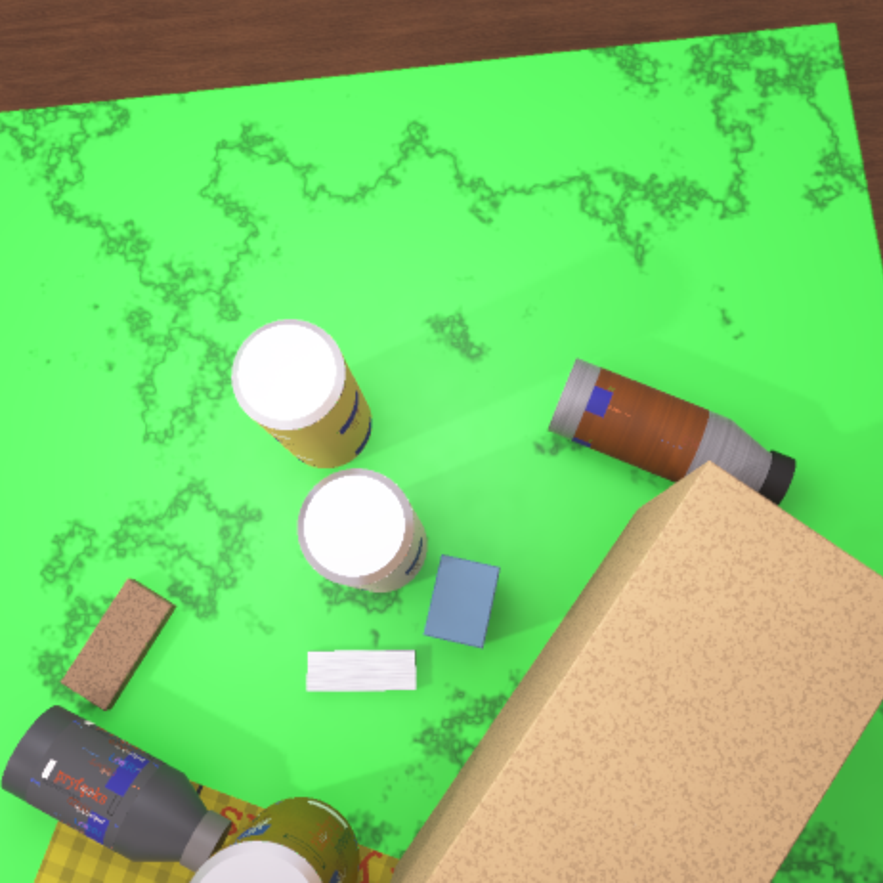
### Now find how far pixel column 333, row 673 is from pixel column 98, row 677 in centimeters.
About 13.0 cm.

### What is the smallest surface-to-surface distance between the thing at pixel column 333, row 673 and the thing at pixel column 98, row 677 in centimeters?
About 8.0 cm.

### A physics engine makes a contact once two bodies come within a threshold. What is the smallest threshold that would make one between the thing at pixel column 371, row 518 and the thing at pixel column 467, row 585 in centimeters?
About 1.2 cm.

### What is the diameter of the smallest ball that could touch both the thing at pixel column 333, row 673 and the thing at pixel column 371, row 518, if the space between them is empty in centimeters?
About 3.2 cm.

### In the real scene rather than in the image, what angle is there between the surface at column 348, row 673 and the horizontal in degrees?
About 0°.

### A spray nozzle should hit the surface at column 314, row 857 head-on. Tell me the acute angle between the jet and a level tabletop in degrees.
About 1°.

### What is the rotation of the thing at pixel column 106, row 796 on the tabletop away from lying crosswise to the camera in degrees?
About 27°.

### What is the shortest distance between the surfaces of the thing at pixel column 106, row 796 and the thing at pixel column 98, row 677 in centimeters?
About 0.9 cm.

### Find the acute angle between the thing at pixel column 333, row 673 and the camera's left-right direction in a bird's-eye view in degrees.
About 0°.

